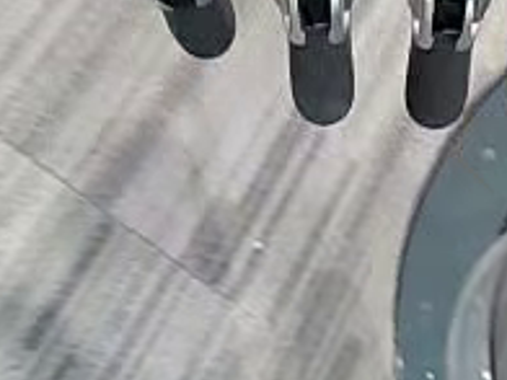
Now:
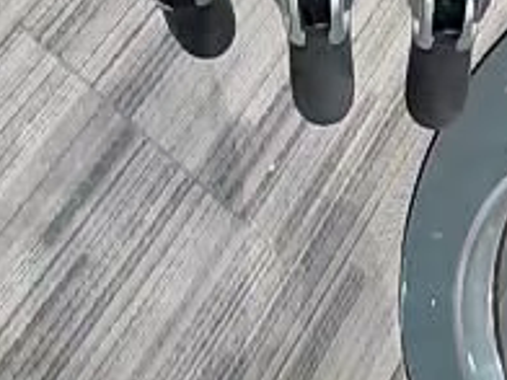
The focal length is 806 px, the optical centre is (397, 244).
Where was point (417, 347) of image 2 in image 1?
out of view
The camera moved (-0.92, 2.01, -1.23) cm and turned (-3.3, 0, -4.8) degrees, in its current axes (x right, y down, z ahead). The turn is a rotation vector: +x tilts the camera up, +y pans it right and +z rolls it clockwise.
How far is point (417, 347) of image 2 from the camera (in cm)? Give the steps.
Same point in image 1: out of view, so can't triangulate
Depth ≈ 57.0 cm
